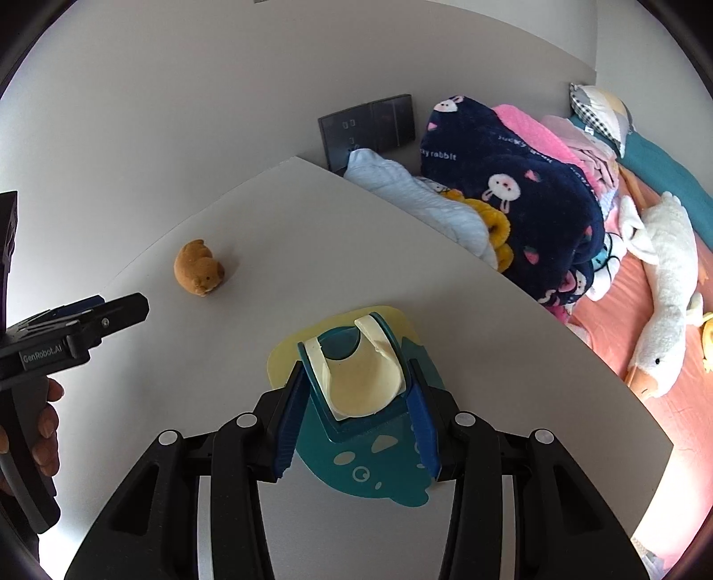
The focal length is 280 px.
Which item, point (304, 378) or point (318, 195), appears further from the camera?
point (318, 195)

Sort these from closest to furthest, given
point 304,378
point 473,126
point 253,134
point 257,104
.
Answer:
point 304,378 → point 257,104 → point 253,134 → point 473,126

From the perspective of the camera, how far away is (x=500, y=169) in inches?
11.10

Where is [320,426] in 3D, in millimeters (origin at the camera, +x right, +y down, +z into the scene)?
(-16, 58, 116)

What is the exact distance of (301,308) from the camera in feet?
0.568

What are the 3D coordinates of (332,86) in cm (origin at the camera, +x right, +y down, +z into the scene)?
(-3.1, -27.5, 27.3)

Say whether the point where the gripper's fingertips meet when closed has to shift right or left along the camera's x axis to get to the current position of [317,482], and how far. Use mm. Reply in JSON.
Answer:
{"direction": "left", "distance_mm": 20}

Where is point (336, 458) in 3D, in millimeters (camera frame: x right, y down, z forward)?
(-9, 72, 109)

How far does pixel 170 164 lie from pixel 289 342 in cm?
24.8

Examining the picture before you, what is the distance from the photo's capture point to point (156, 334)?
178 millimetres

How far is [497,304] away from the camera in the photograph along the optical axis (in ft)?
0.510

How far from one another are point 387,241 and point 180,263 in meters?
0.161

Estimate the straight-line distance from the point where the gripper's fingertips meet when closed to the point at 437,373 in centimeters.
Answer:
3.9

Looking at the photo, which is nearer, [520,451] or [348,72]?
[520,451]

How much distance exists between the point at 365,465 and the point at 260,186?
28.7 cm

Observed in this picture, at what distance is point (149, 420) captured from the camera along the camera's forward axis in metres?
0.136

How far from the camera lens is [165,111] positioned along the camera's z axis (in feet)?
0.577

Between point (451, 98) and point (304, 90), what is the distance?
215 mm

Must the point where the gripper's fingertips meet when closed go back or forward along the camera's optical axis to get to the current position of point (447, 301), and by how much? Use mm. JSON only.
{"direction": "forward", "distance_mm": 33}

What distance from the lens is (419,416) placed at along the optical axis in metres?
0.089

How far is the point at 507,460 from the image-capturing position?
61 mm

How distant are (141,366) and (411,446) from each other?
0.663ft

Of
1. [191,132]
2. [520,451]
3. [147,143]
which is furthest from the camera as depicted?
[191,132]

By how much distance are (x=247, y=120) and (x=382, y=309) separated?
26.7 centimetres

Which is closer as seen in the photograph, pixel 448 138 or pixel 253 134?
pixel 253 134

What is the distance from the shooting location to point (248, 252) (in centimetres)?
21.3

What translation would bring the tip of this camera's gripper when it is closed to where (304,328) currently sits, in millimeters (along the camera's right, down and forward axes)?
(-33, -19, 35)
